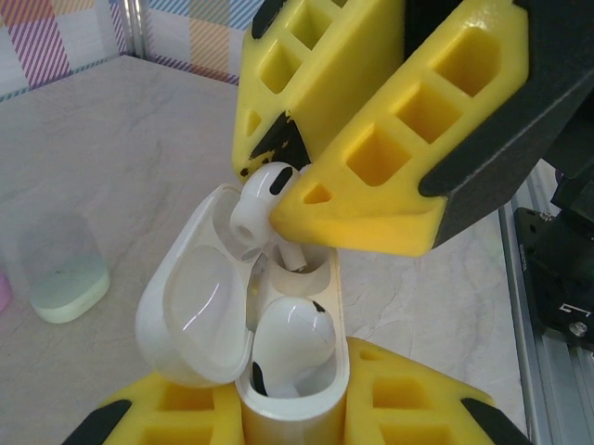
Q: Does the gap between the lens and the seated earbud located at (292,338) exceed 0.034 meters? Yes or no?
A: Yes.
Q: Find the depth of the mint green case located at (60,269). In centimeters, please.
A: It's 28.9 centimeters away.
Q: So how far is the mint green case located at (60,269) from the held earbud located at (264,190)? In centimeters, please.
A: They're about 27.5 centimeters apart.
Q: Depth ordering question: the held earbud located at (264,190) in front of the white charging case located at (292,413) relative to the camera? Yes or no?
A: No.
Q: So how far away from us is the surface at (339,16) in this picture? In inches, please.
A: Estimated at 3.1 inches.
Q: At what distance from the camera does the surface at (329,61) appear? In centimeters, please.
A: Roughly 8.1 centimeters from the viewpoint.
